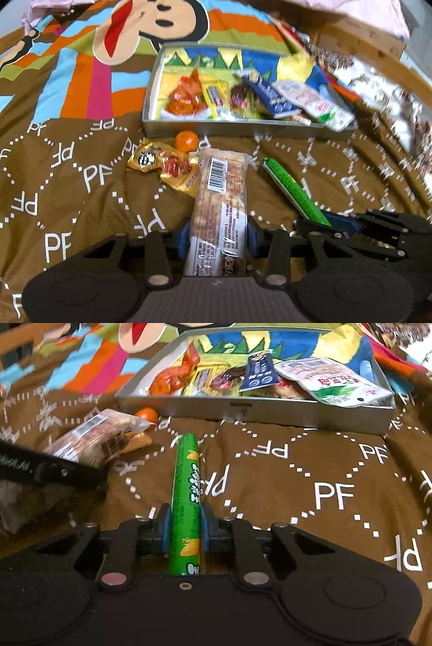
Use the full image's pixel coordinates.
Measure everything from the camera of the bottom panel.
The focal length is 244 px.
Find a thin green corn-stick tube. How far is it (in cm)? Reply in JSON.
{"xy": [187, 486], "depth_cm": 15.3}
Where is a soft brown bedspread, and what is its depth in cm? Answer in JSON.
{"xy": [328, 486], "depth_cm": 15.7}
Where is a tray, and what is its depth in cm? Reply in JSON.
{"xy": [280, 417], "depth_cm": 23.8}
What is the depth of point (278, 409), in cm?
23.1
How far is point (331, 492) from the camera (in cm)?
15.2
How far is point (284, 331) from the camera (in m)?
0.385
